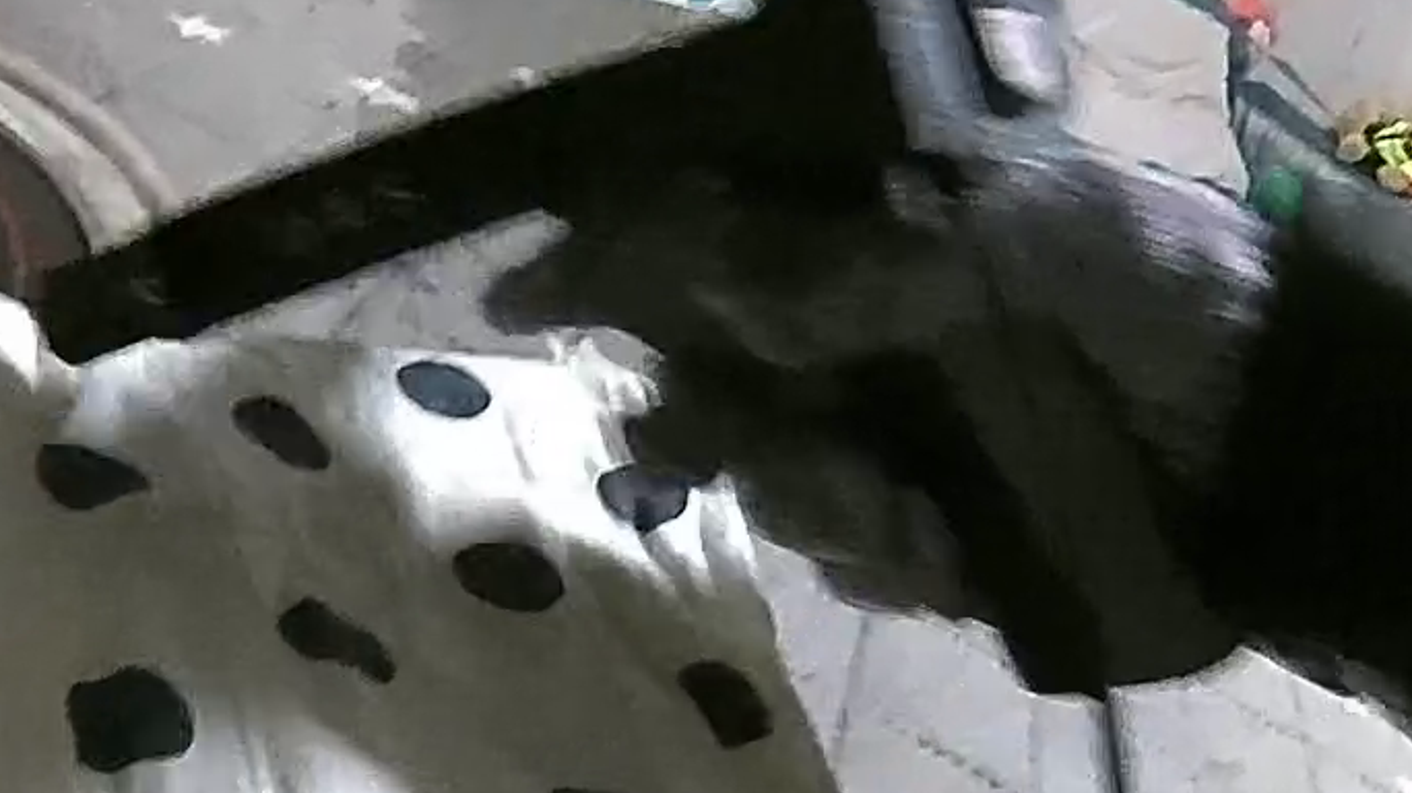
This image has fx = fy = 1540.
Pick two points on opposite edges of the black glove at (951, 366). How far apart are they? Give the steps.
Physical size ≈ 11.6 cm
Opposite edges: (565, 242), (1219, 452)
Size in the image = √((1219 − 565)² + (452 − 242)²) = 687 px
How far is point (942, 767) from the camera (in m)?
0.35
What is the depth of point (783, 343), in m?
0.24
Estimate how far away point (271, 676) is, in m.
0.23
